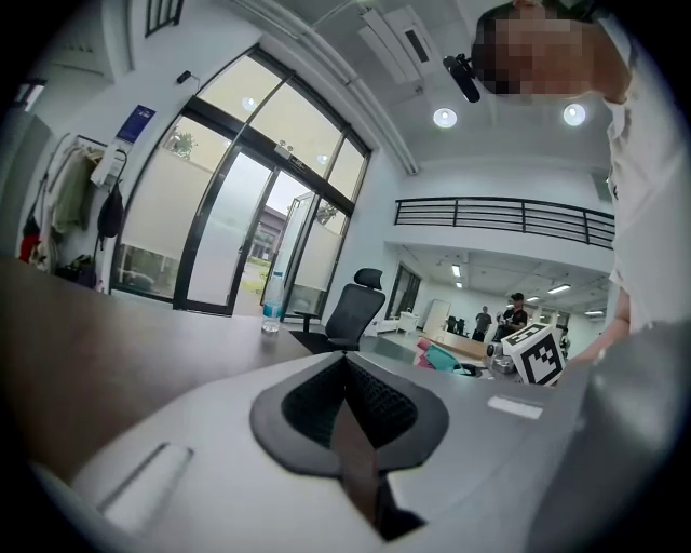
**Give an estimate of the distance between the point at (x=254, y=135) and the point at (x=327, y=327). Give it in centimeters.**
276cm

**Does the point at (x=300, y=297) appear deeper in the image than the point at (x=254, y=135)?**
yep

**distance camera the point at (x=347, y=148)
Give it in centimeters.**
312cm

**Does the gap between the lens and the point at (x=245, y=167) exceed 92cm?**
yep

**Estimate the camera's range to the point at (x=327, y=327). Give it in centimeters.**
152cm

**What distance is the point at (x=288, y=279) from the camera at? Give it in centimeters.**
268cm

